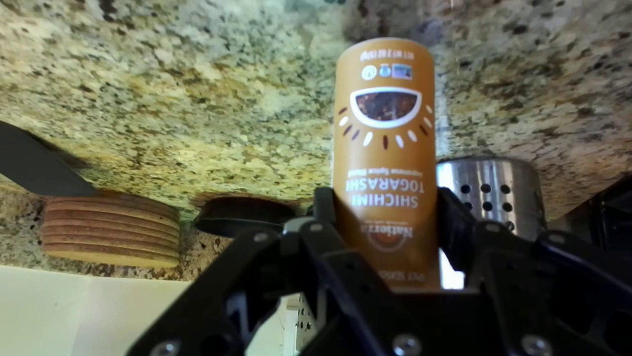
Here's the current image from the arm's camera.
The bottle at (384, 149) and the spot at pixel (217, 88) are 14 cm apart.
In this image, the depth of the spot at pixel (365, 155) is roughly 15 cm.
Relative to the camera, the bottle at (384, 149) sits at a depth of 15 cm.
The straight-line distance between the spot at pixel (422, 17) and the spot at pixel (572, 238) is 12 cm.
